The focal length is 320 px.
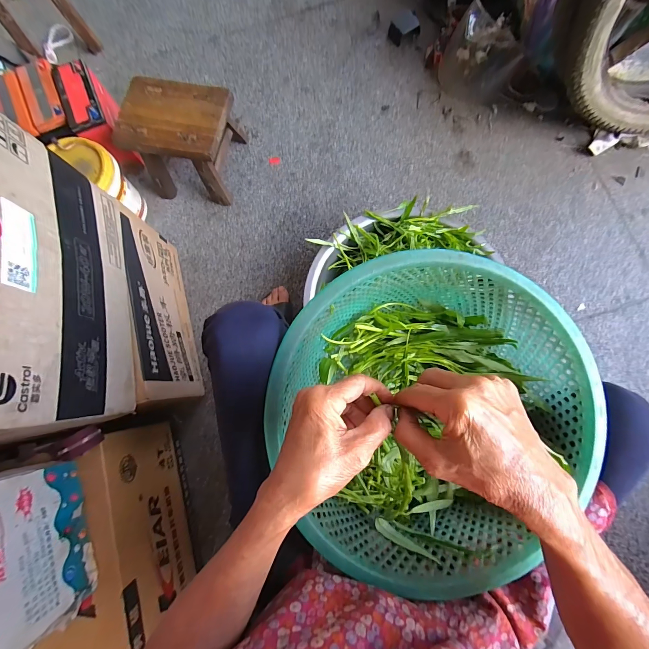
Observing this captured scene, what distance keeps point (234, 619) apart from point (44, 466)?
389mm

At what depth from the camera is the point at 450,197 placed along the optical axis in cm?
84.4

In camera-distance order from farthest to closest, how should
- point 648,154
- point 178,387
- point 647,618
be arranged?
point 648,154, point 178,387, point 647,618

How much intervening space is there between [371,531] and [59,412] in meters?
0.405

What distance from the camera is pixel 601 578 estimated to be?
0.216 metres

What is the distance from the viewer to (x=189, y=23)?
1030 millimetres

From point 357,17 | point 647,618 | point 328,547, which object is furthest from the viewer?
point 357,17

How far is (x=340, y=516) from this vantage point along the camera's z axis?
1.205ft

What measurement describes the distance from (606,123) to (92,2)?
169.1 cm

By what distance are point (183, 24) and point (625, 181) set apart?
1.396 meters

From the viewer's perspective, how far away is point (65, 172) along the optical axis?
0.489 metres

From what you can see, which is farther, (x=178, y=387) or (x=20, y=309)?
(x=178, y=387)

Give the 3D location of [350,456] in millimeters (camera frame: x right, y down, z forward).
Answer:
(19, 98, 236)

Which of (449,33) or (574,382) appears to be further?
(449,33)

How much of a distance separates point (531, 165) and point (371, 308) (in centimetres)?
76.6

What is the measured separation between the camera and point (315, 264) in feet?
2.285

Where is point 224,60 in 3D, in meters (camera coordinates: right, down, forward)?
(-0.312, -0.820, 0.987)

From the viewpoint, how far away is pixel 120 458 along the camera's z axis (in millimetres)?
535

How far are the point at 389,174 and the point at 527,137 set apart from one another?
39.6cm

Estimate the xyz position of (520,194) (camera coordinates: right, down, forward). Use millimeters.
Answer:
(521, -346, 844)

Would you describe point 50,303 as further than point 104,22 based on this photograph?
No

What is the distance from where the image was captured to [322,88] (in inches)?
36.97

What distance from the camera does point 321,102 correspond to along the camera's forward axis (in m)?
0.928
